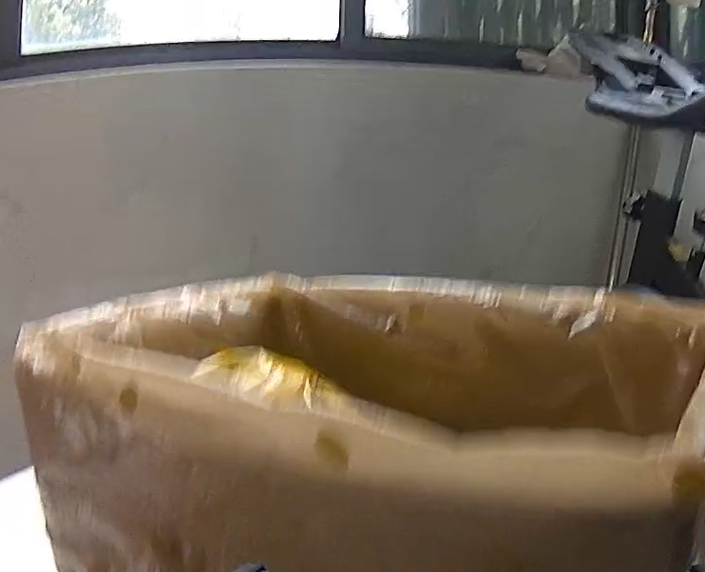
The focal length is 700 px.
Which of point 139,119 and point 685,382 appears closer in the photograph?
point 685,382

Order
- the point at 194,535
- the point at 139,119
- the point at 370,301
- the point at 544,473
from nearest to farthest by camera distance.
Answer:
the point at 544,473, the point at 194,535, the point at 370,301, the point at 139,119

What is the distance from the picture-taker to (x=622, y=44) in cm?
118.3

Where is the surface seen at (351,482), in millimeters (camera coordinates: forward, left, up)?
(177, 1, -49)

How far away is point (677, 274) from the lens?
1.116 m

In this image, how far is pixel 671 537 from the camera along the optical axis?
0.429ft

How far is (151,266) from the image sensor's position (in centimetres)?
125.6

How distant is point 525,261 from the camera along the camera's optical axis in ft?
5.006

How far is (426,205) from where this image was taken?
149.2 cm

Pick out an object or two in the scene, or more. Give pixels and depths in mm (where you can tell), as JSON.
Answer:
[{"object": "box", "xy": [403, 493], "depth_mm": 168}, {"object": "yellow packet", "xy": [279, 374]}]

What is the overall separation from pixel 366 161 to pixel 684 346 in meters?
1.183

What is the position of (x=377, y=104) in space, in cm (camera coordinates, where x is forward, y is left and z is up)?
(142.3, -4.3, 36.9)

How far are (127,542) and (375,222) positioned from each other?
1.223 meters

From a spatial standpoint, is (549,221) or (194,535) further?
(549,221)

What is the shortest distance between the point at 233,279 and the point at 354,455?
3.864 ft

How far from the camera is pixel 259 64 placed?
1.308 meters

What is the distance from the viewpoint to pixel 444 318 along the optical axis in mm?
388

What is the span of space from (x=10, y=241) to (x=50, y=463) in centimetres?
98.9
